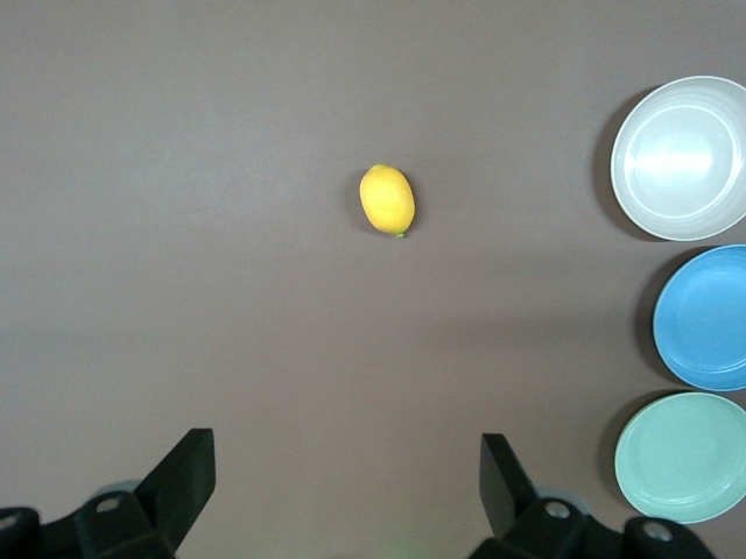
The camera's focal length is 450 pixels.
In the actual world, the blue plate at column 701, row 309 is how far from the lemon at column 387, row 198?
about 448 millimetres
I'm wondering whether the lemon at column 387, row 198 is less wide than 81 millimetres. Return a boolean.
true
